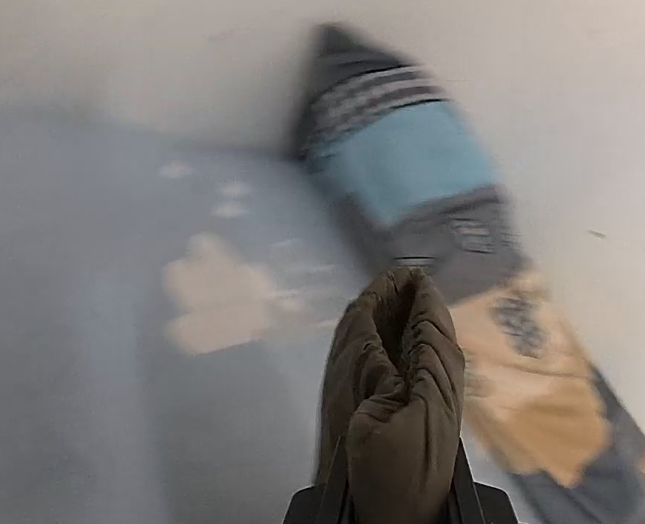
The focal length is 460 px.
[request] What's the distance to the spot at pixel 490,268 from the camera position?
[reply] 52.3 cm.
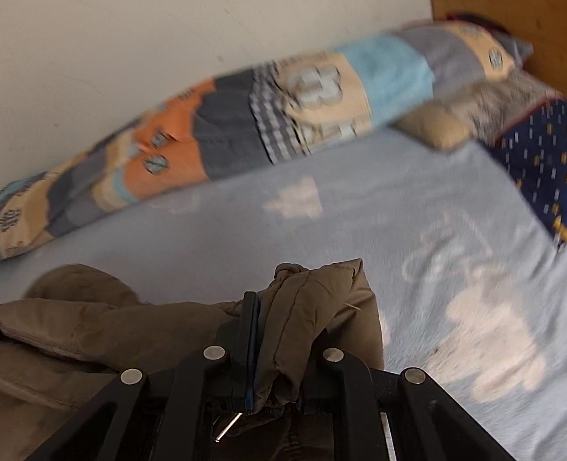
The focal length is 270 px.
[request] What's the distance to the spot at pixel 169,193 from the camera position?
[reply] 50.2 cm.
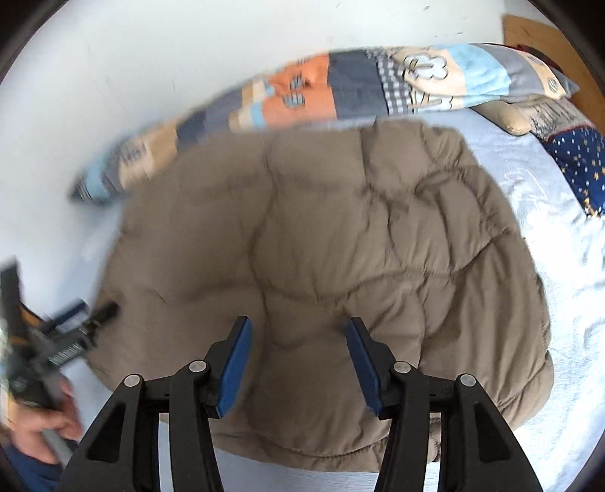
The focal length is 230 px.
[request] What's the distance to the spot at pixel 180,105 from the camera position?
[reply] 82.9 cm.
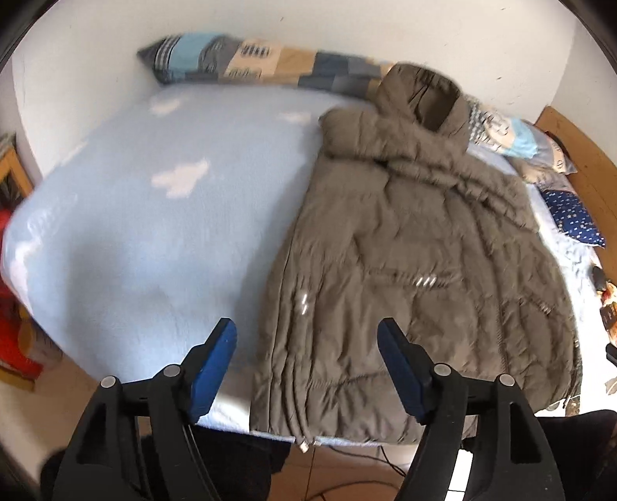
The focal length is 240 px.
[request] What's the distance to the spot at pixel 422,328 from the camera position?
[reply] 18.7 cm.
